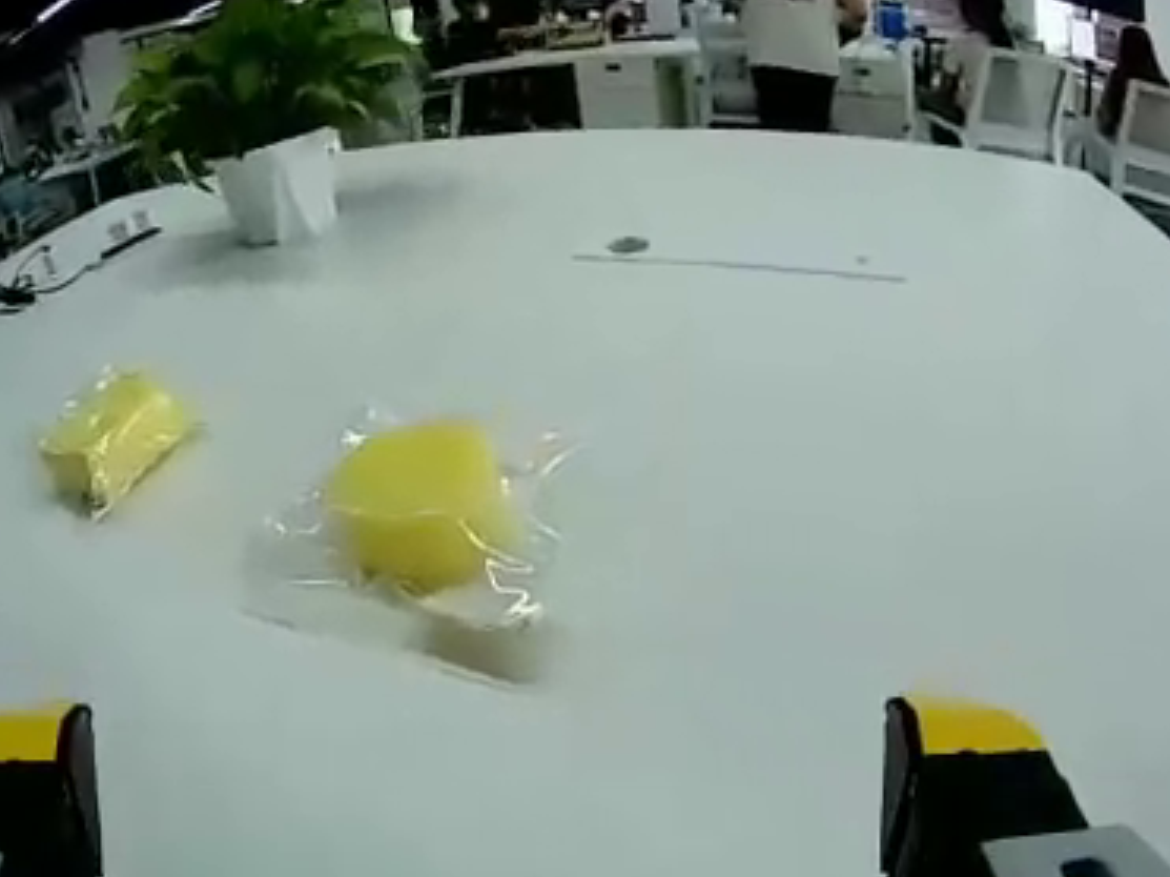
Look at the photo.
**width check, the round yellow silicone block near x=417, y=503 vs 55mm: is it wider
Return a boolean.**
True

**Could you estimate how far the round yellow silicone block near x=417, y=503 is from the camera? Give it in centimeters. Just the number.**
27.9

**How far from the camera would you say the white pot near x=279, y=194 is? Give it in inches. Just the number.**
29.3

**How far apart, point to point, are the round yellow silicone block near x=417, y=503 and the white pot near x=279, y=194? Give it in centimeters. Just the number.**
60.3

